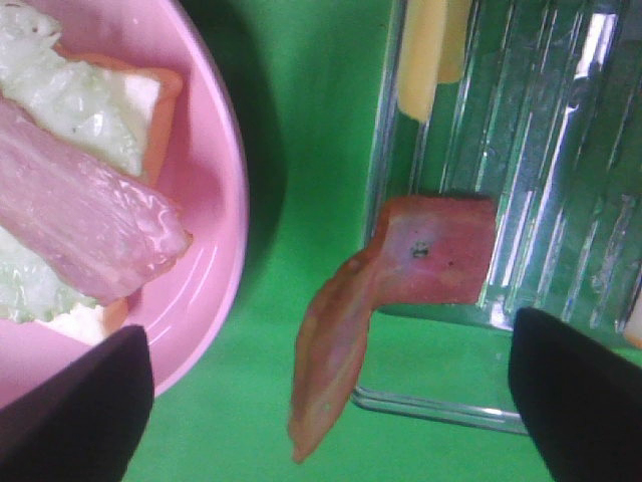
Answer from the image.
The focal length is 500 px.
The gap from the gripper tips to the plate at (182, 308) is around eleven centimetres.
